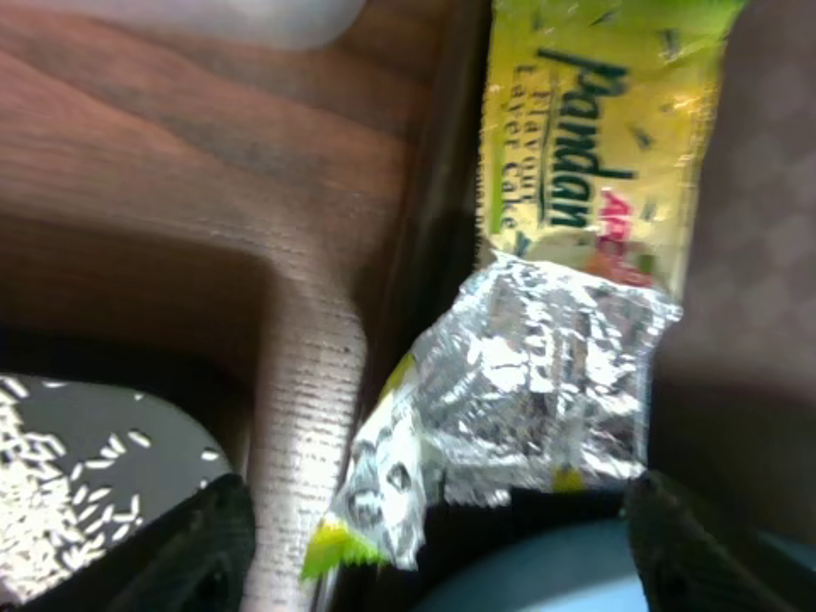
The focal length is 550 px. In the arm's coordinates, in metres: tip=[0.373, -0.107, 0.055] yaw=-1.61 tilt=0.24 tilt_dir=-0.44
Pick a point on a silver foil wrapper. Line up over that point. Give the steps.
Silver foil wrapper: pixel (512, 407)
Spot straight below the gripper: (419, 430)
Gap right in the picture ≈ 0.024 m
Gap up in the picture ≈ 0.000 m
Picture right, in the arm's axes = (cos(yaw), sin(yaw)) = (cos(-1.61), sin(-1.61)) = (-0.039, -0.999)
Picture up, in the arm's axes = (-sin(yaw), cos(yaw)) = (0.999, -0.039)
Move = gap right × picture right + gap up × picture up = 0.024 × (-0.039, -0.999) + 0.000 × (0.999, -0.039) = (-0.001, -0.024) m
Goal = tip + move = (0.373, -0.107) + (-0.001, -0.024) = (0.372, -0.131) m
Distance to move = √((-0.001)² + (-0.024)²) = 0.024 m
Lined up to begin with (within 0.02 m)? 0.024 ≥ 0.02, so no
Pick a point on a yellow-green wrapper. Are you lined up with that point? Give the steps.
Yellow-green wrapper: pixel (604, 65)
Spot straight below the gripper: (419, 430)
Gap right in the picture ≈ 0.039 m
Gap up in the picture ≈ 0.079 m
Picture right, in the arm's axes = (cos(yaw), sin(yaw)) = (cos(-1.61), sin(-1.61)) = (-0.039, -0.999)
Picture up, in the arm's axes = (-sin(yaw), cos(yaw)) = (0.999, -0.039)
Move = gap right × picture right + gap up × picture up = 0.039 × (-0.039, -0.999) + 0.079 × (0.999, -0.039) = (0.077, -0.042) m
Goal = tip + move = (0.373, -0.107) + (0.077, -0.042) = (0.450, -0.149) m
Distance to move = √(0.077² + (-0.042)²) = 0.088 m
Lined up (within 0.02 m)? 0.088 ≥ 0.02, so no
